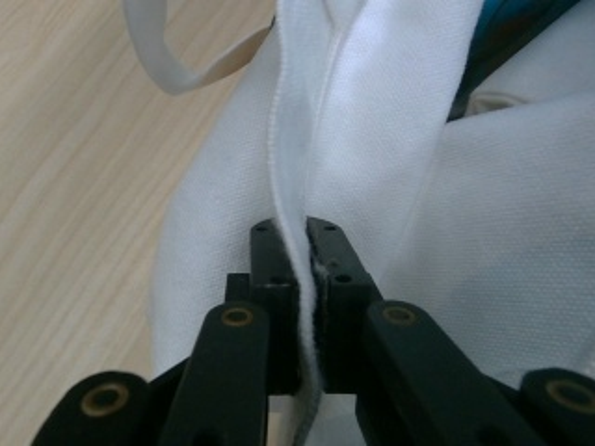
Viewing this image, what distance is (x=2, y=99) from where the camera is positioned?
0.225 m

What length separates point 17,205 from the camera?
0.215m

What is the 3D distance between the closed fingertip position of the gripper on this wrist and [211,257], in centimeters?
2.8

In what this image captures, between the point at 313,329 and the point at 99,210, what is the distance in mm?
179

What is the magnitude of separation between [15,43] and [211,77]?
0.402ft

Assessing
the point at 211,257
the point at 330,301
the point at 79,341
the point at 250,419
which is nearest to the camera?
the point at 250,419

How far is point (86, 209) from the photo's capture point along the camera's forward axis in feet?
0.720

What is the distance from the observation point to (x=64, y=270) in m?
0.212

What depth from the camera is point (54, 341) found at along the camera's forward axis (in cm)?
20.5

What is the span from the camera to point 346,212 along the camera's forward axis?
0.146 m

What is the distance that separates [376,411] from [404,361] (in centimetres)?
1.6

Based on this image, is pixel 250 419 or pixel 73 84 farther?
pixel 73 84

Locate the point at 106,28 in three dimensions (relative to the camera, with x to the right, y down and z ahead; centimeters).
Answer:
(-11.9, -12.2, 24.1)

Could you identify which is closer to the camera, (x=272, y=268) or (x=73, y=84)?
(x=272, y=268)

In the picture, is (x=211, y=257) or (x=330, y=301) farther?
(x=211, y=257)

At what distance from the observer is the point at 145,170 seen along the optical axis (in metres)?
0.228

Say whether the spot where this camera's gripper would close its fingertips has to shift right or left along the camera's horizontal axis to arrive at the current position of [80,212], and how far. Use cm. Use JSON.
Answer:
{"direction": "left", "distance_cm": 12.2}

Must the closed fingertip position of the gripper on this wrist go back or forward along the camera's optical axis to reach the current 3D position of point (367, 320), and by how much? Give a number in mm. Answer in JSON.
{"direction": "back", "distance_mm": 42}

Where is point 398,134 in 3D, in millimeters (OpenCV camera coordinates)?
(37, -33, 155)

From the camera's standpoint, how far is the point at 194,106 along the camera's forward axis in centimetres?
23.9

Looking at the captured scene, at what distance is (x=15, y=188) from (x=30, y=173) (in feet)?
0.038

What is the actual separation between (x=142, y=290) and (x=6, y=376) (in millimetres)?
83

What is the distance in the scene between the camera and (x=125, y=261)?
0.218m

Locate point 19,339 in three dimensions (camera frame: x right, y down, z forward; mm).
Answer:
(-149, 63, 203)

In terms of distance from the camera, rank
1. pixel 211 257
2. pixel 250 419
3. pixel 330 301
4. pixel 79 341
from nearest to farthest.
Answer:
pixel 250 419 → pixel 330 301 → pixel 211 257 → pixel 79 341

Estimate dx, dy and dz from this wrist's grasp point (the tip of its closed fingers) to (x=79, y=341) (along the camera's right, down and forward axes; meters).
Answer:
(-0.117, 0.056, 0.093)

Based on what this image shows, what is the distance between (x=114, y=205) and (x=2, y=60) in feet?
0.384
